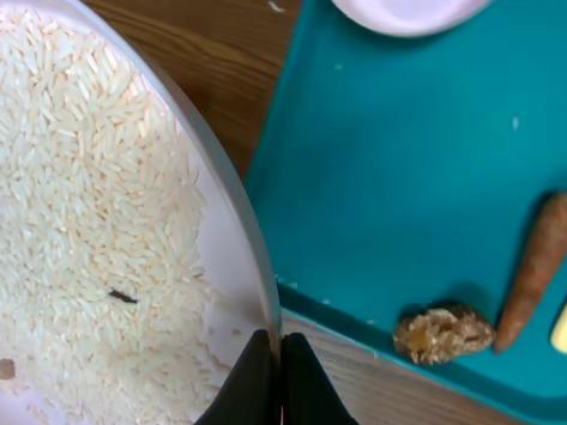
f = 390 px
(1) How far away from the viewer does the point at [155, 220] sit (mm)?
Solution: Close to 114 mm.
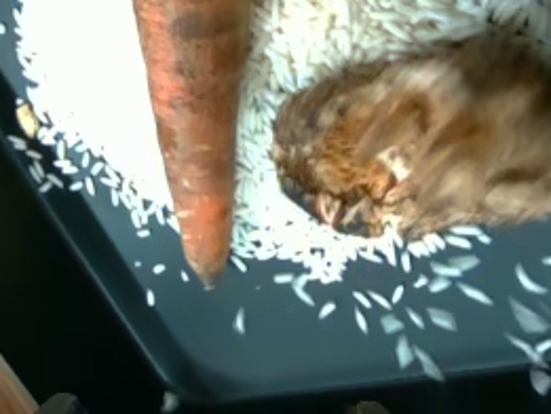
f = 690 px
(2) How far away from the viewer does the point at [193, 358] sit (mm)?
Solution: Close to 240 mm.
